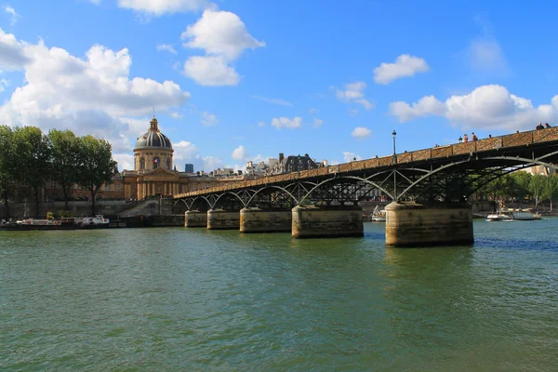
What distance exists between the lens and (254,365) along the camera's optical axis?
474 inches

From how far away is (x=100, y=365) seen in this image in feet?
40.1

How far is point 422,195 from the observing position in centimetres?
3931

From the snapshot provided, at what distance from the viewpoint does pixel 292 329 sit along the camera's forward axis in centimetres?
1497

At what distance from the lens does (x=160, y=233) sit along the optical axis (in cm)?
6531

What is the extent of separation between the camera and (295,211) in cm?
5000

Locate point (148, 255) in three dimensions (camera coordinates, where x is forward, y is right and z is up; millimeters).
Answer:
(37031, -10121, -5367)

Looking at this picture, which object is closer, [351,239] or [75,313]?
[75,313]

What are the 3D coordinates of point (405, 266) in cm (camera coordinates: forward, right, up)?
(2686, 708, -452)

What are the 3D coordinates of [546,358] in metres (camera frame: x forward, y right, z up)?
(11.91, 6.66, -4.30)

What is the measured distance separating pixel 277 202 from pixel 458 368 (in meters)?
55.4

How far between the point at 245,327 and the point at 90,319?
5652 millimetres

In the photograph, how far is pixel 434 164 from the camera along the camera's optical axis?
34156 mm

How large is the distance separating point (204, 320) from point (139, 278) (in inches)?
413

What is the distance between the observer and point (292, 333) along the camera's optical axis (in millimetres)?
14586

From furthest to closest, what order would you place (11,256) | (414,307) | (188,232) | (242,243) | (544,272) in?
(188,232), (242,243), (11,256), (544,272), (414,307)

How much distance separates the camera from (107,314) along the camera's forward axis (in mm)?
17312

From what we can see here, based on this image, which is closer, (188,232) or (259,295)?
(259,295)

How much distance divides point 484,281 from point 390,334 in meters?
9.88

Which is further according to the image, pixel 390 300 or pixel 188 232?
pixel 188 232

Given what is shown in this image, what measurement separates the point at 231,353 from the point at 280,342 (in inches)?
63.7

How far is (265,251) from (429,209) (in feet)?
42.8

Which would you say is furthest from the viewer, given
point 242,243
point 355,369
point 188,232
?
point 188,232
